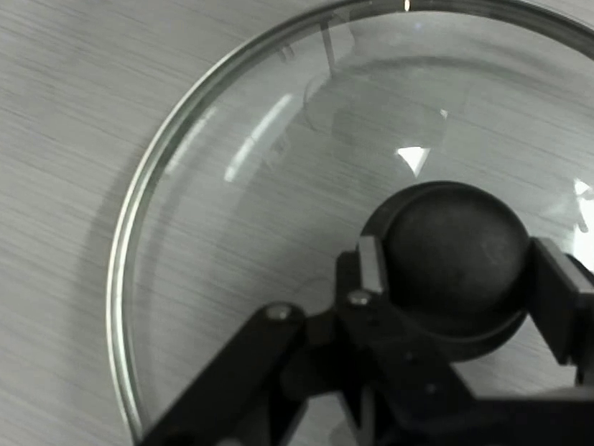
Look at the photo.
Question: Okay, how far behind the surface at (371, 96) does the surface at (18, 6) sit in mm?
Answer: 47

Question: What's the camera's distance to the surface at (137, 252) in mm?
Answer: 238

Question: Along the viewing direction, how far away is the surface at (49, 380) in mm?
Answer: 238

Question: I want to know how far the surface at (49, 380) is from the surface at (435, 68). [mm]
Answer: 214

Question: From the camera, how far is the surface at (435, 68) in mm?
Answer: 231

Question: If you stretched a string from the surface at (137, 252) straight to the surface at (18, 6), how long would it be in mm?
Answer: 146

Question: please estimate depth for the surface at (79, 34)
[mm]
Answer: 271

